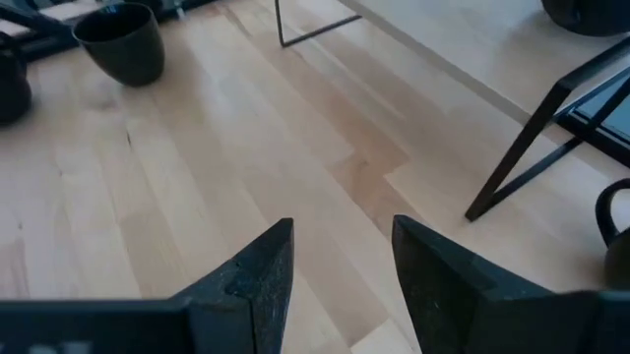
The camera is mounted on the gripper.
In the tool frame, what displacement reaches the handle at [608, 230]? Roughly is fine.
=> You'd move 0.27 m to the right, 0.10 m down and 0.17 m forward.
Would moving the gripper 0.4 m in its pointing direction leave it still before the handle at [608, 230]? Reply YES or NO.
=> NO
